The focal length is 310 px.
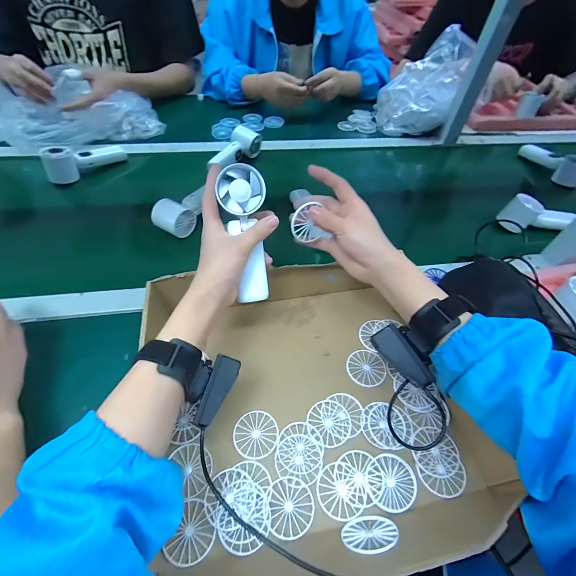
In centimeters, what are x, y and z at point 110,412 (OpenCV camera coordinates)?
(-13.8, 9.8, 24.1)

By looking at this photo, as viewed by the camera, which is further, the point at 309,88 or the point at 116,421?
the point at 309,88

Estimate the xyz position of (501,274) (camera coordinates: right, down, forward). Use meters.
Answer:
(0.294, -0.019, 0.424)

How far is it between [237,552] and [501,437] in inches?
10.10

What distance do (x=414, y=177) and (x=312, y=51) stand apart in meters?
0.48

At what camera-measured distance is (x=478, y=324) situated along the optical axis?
11.44 inches

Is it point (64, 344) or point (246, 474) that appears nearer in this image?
point (246, 474)

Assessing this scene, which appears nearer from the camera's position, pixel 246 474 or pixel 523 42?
pixel 246 474

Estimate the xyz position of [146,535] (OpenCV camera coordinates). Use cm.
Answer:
(-9.7, 16.9, 21.1)

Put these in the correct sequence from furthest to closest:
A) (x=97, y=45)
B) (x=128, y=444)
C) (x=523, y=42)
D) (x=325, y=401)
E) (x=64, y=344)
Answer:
(x=523, y=42)
(x=97, y=45)
(x=64, y=344)
(x=325, y=401)
(x=128, y=444)

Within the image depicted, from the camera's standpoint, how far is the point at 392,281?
0.34 metres

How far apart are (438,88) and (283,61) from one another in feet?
1.52

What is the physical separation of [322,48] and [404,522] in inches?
44.37

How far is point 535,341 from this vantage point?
0.27 m

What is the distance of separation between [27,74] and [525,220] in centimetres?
106.2

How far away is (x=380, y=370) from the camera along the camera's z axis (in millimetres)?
403

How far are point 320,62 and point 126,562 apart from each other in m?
1.15

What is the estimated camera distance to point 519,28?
3.195 feet

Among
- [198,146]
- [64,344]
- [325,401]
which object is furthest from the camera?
[198,146]

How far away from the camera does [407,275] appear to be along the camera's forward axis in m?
0.33

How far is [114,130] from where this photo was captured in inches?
29.77

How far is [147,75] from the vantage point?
0.82m

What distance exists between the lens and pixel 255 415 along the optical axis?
14.36 inches
